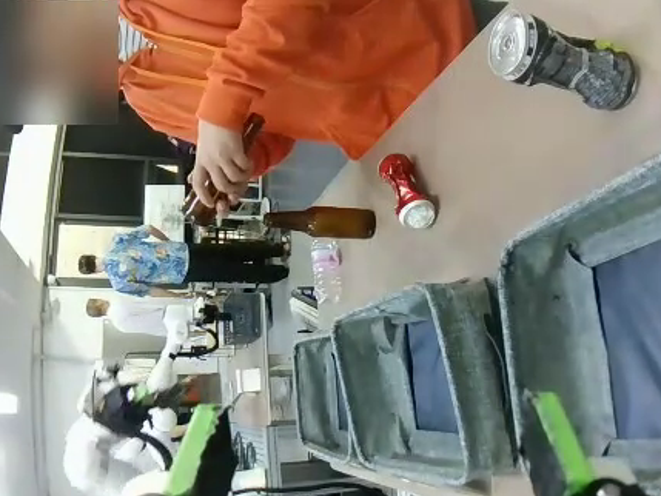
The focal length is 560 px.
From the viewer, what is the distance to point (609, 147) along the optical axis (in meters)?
0.455

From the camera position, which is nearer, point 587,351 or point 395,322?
point 587,351

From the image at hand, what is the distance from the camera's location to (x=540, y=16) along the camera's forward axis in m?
0.543

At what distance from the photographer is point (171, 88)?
914mm

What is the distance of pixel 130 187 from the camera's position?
19.691 feet

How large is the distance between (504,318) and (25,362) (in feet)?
17.382

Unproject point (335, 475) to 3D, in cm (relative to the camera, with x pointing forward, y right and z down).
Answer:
(249.4, 1.2, 108.0)

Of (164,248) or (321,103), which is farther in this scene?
(164,248)

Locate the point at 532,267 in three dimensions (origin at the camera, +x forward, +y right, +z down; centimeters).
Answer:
(48.1, 18.3, 1.7)

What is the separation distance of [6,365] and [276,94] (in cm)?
428.9

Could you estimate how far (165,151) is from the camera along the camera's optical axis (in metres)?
6.174

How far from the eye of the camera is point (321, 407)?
1102mm

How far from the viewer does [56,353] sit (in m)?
5.284

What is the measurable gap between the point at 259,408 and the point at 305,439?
4.499ft

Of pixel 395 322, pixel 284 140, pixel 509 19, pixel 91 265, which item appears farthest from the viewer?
pixel 91 265

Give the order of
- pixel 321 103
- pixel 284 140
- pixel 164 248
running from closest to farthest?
pixel 321 103 < pixel 284 140 < pixel 164 248

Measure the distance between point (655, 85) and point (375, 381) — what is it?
0.572 meters

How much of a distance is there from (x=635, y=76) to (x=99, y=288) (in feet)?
19.198

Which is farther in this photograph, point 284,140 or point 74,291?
point 74,291

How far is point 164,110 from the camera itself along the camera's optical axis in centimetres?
94.9

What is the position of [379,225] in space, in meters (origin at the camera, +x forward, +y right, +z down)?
(0.937, 0.083, -0.038)

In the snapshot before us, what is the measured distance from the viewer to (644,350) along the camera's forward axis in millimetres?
404

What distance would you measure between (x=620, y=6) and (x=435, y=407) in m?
0.549
